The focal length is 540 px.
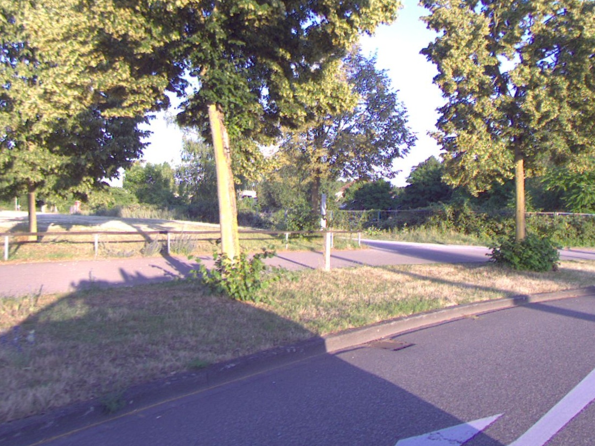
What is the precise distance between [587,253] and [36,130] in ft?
67.2

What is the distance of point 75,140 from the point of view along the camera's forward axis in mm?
12681

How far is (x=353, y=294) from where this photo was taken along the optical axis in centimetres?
972

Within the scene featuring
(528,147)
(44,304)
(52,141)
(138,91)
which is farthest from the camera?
(528,147)

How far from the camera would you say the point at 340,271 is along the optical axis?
12.9m

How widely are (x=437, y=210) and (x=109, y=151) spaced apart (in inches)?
939

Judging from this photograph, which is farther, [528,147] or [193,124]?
[528,147]

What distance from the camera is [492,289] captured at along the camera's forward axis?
35.6ft

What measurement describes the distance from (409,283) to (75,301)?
22.0ft

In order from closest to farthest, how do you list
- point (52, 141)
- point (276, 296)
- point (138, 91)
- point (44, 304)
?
point (44, 304), point (138, 91), point (276, 296), point (52, 141)

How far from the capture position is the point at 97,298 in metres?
8.15

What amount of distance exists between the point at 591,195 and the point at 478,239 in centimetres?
1198

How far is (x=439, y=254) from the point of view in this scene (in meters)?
18.7

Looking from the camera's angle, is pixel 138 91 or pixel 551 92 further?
pixel 551 92

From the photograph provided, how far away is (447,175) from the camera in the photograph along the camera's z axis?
13.6 m

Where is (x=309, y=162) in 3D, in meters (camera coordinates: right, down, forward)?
(0.42, -2.29, 21.28)

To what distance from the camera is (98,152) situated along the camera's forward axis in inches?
522

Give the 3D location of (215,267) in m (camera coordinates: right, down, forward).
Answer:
(-1.26, 0.66, 8.13)

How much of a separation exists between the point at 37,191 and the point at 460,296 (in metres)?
11.0

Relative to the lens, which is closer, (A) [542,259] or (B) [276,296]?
(B) [276,296]

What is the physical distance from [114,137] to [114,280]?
5.23 metres

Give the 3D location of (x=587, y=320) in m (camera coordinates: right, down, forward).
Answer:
(4.24, 1.38, 8.49)

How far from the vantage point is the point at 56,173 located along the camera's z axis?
15.5m
